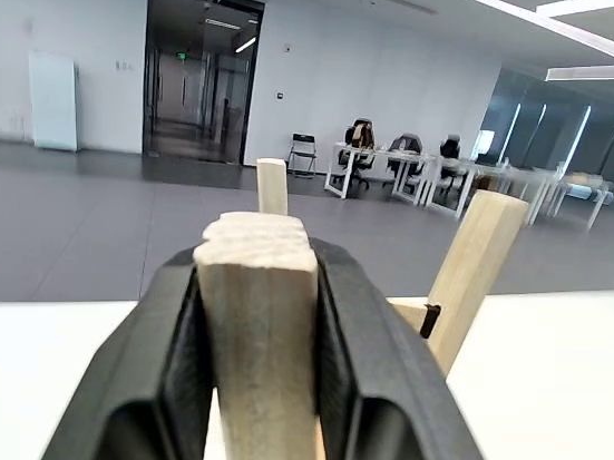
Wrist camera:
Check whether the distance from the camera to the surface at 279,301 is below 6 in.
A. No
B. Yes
B.
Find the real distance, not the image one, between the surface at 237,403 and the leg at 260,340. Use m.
0.018 m
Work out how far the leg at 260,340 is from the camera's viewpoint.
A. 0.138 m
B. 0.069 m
B.
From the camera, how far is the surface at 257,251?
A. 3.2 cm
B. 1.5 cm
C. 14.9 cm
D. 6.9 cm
D.
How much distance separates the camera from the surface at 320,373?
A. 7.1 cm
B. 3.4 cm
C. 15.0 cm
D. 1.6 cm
A.
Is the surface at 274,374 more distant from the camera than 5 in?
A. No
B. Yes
A.
